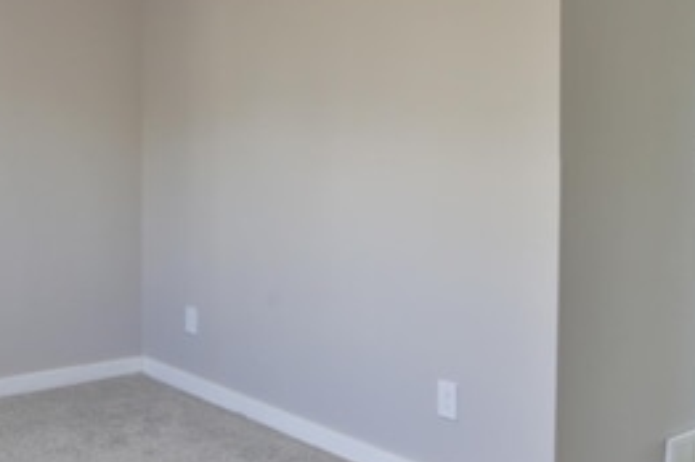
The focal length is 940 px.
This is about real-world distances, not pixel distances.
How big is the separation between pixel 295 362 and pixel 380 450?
0.54 m

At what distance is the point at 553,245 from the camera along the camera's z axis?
3105mm

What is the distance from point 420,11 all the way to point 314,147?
2.46 feet

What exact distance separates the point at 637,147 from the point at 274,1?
1.56m

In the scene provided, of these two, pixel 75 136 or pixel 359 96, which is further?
pixel 75 136

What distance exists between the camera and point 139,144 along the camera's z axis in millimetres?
4779

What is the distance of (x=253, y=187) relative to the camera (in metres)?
4.17

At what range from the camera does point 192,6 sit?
4396mm

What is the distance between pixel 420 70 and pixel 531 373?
1.08 meters

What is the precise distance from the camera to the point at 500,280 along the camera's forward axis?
10.7ft

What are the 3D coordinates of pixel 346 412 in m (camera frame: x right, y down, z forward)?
(-0.02, 0.70, 3.82)

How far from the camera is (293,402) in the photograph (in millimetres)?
4052

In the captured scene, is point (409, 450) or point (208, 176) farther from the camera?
point (208, 176)

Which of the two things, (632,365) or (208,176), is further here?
(208,176)

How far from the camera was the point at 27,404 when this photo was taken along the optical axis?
4.23 metres

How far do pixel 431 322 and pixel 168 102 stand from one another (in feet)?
6.18

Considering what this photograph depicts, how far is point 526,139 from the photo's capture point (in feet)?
10.3

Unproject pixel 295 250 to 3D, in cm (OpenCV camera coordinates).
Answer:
(-23, 8, 398)

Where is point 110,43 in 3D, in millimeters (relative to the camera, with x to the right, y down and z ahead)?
(-1205, -948, 4612)

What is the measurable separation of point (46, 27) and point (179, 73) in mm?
686

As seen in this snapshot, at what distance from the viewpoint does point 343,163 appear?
12.3ft
